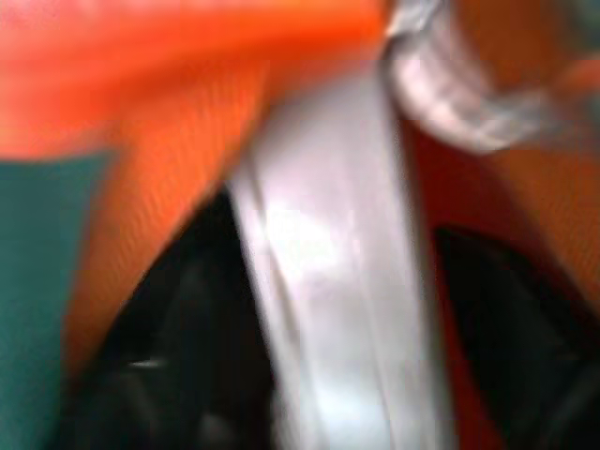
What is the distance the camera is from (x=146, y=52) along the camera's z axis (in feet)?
0.19

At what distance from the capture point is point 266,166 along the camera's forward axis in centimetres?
6.8

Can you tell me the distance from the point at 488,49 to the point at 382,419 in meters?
0.07

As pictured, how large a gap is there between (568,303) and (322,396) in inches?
1.87

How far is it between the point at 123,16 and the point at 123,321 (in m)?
0.05

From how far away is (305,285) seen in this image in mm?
73

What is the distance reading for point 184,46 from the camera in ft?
0.19

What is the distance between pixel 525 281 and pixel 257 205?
0.165 feet

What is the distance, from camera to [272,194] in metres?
0.07

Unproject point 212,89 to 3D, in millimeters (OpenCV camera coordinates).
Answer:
(-15, -24, 64)

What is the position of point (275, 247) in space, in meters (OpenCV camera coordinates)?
(-0.005, 0.004, 0.072)

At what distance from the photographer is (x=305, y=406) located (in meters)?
0.08

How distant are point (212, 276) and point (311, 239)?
0.065ft

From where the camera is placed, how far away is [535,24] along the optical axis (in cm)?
5.6

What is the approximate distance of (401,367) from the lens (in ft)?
0.24

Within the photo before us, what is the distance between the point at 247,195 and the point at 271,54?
0.03 metres

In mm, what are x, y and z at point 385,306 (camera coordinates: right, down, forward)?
(17, 16, 73)

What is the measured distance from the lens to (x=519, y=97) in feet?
0.21
